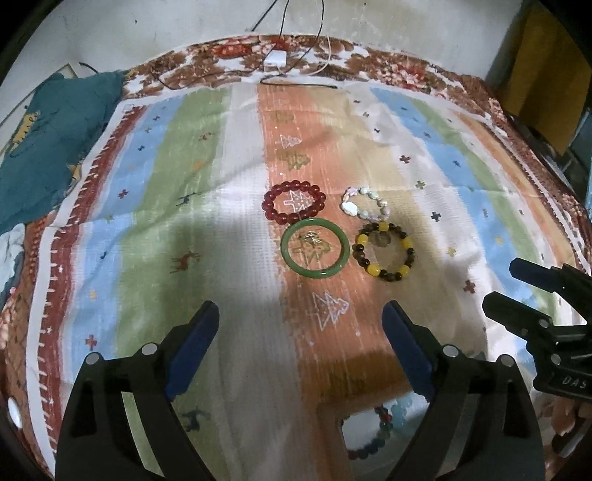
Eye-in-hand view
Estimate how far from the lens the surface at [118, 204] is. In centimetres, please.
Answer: It's roughly 25.5 cm from the lens.
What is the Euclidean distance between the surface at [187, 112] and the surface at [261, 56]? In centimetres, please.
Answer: Around 39.6 cm, point to point.
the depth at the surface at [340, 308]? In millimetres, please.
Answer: That's 214 mm.
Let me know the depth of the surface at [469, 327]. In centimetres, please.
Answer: About 20.4 cm.
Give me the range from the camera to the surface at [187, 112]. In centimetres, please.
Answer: Estimated at 38.2 cm.
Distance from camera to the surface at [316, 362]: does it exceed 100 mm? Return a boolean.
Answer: true
